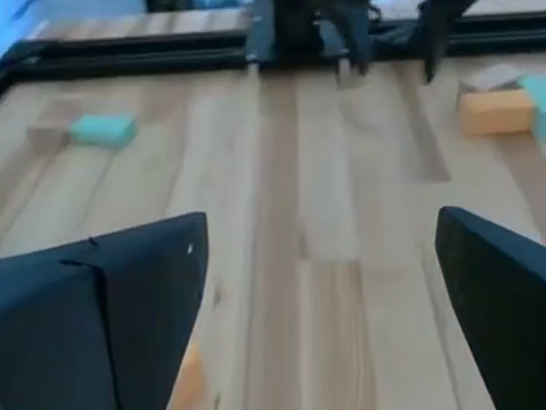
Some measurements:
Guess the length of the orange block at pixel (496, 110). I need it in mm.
65 mm

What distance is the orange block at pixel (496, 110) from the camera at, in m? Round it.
0.46 m

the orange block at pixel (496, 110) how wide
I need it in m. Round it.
0.04 m

